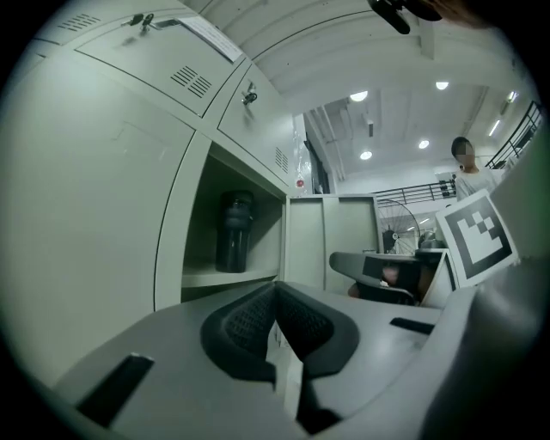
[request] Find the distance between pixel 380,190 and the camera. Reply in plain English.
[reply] The distance from the camera to pixel 380,190 comes out to 4.80 meters.
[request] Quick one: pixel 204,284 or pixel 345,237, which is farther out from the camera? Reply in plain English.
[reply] Of the pair pixel 345,237 and pixel 204,284, the one farther out is pixel 345,237.
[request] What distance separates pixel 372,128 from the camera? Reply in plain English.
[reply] Pixel 372,128 is at a depth of 3.74 meters.
